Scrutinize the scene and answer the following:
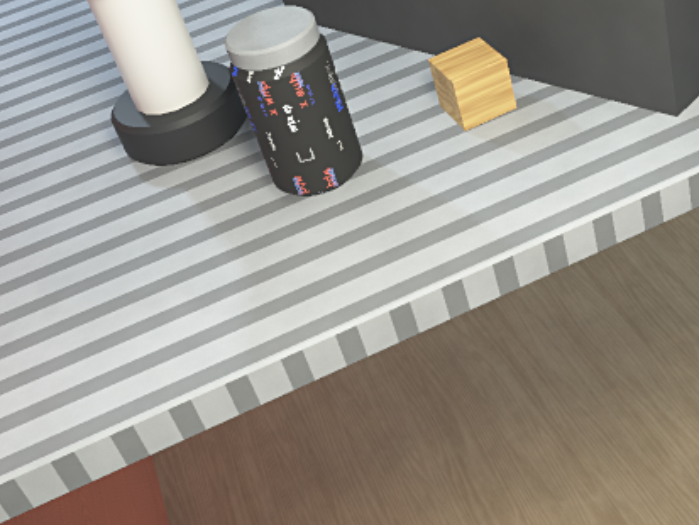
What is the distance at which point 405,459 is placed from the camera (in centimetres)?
176.3

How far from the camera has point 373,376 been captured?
75.65 inches

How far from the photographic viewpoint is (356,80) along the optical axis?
0.892m

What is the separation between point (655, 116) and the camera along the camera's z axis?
0.749 metres

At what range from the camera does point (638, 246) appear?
1.982 m

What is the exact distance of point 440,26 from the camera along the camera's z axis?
33.94 inches

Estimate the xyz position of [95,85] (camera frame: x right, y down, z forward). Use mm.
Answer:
(-218, -153, 1004)

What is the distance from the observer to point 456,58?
2.601ft

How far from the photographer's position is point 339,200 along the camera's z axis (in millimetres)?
773

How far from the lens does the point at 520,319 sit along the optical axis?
75.85 inches
